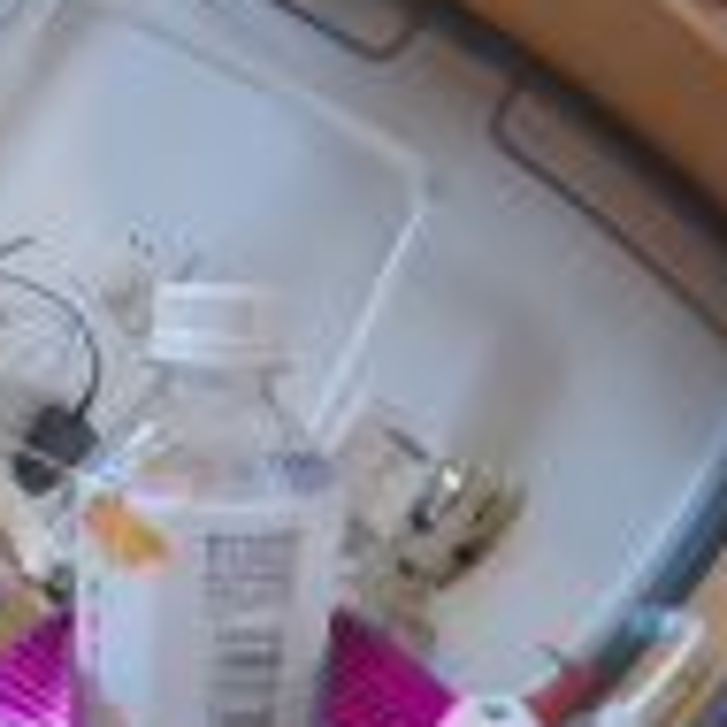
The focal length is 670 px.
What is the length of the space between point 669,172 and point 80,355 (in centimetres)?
49.2

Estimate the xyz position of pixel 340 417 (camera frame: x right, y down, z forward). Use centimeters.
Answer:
(-1.8, 4.4, 54.9)

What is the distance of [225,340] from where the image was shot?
0.366 feet

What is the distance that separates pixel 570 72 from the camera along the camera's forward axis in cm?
42.8

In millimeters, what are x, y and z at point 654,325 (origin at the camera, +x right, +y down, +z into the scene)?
(268, -31, 563)

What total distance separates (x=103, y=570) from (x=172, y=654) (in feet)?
0.062

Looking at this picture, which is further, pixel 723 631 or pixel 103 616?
pixel 723 631

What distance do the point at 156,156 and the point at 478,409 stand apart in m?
0.350

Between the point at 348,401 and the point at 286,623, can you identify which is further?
the point at 348,401

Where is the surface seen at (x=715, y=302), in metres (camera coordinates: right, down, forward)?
(0.333, -0.050, 0.553)

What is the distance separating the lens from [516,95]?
479 millimetres

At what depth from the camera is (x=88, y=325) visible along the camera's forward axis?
53.7 cm

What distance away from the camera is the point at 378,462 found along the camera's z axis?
1.654ft

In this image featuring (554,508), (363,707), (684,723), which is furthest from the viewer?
(554,508)

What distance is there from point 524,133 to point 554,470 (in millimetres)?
286

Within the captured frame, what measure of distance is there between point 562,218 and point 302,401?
10.79 inches

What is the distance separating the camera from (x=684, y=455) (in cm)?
56.9

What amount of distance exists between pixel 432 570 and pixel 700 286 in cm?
36.1

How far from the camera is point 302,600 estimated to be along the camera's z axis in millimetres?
110

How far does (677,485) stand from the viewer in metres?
0.570

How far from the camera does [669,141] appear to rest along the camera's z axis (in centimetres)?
41.8

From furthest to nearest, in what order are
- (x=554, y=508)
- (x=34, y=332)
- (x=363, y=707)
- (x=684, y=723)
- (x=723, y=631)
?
1. (x=554, y=508)
2. (x=34, y=332)
3. (x=723, y=631)
4. (x=684, y=723)
5. (x=363, y=707)

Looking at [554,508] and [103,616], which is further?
[554,508]
